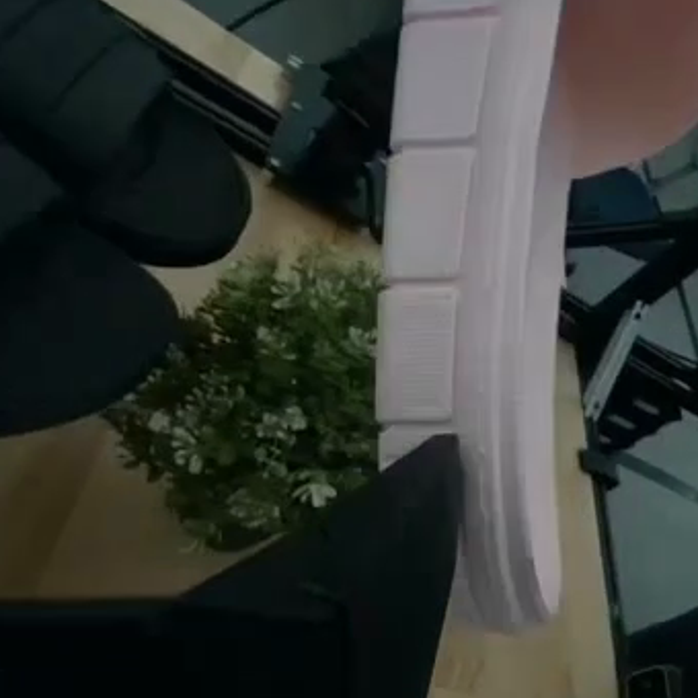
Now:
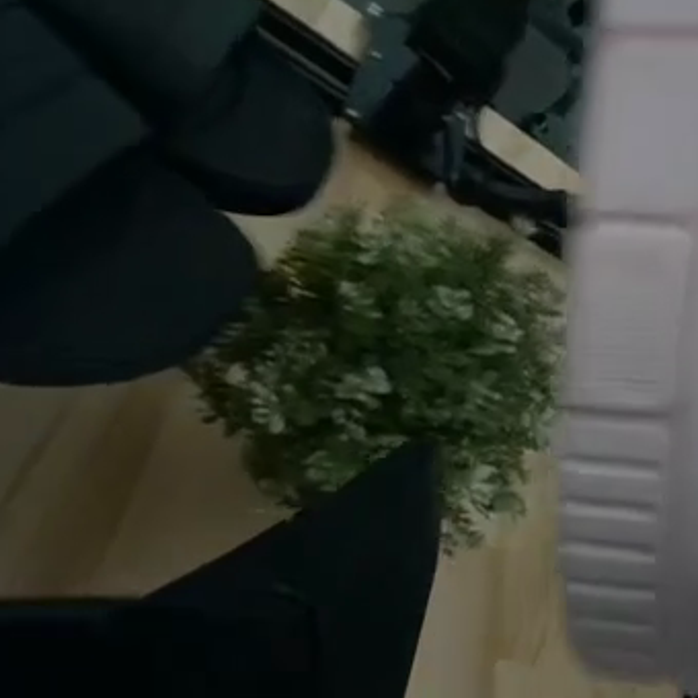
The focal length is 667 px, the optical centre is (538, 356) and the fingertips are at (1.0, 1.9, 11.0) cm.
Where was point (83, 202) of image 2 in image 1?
[0, 263]
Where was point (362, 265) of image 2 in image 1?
[277, 311]
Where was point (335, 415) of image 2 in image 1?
[257, 454]
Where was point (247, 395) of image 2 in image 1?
[168, 438]
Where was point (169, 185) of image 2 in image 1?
[87, 246]
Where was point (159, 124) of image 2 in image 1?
[73, 187]
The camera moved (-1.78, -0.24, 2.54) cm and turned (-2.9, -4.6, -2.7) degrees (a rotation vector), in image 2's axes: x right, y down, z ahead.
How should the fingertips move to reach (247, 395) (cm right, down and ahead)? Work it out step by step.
Match in image 1: (168, 438)
Lens distortion: small, but there's too little parallax to triangulate reliably
Depth by eye ≈ 28.0 cm
Right of the camera = (x - centre x) × depth / focal length = (247 - 538) × 28.0 / 667 = -12.2 cm
Down from the camera = (y - centre y) × depth / focal length = (395 - 356) × 28.0 / 667 = 1.6 cm
Offset = (right, down, depth) - fingertips = (-12.2, 1.6, 28.0) - (1.0, 1.9, 11.0) = (-13.2, -0.3, 17.0) cm
Between the fingers? no
